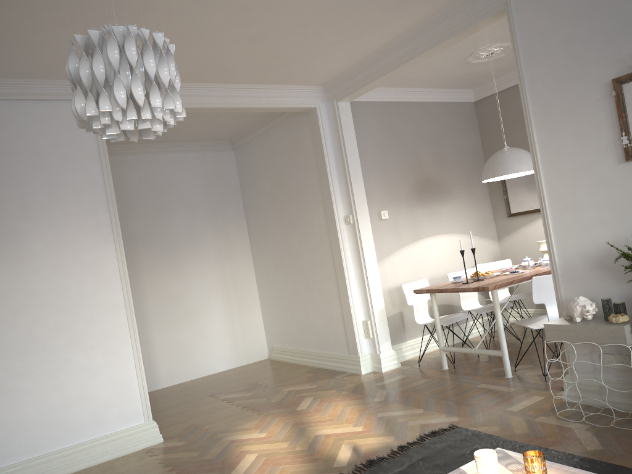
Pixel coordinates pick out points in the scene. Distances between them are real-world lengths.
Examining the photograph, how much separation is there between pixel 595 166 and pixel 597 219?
311 millimetres

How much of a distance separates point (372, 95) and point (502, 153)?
1.47 meters

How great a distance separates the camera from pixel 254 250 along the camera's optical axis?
22.5 feet

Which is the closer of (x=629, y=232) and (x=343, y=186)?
(x=629, y=232)

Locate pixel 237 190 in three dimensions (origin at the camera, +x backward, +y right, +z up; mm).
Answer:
(-6941, -998, 701)

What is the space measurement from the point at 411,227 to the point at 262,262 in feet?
6.42

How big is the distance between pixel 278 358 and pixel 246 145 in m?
2.62

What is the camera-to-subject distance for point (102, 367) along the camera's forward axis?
4.05m

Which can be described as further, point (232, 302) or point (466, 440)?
point (232, 302)

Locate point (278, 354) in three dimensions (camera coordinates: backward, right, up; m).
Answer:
(-6.65, -0.45, -1.32)

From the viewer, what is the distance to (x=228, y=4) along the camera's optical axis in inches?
129

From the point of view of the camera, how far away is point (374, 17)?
3.84 meters

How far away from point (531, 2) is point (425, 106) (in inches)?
104

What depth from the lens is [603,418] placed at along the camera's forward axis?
10.4ft

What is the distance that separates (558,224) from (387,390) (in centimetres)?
195

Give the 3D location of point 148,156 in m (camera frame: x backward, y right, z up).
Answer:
(-6.38, -1.95, 1.04)

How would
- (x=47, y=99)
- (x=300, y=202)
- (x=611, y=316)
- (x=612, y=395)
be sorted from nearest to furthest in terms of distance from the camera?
(x=611, y=316)
(x=612, y=395)
(x=47, y=99)
(x=300, y=202)

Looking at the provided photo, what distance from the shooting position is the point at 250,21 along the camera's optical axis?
355 cm

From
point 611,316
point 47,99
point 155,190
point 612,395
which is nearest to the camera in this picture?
point 611,316

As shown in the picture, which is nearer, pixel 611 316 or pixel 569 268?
pixel 611 316

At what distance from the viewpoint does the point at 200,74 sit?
4363mm

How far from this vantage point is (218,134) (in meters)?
6.47

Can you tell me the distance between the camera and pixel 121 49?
1.69 meters
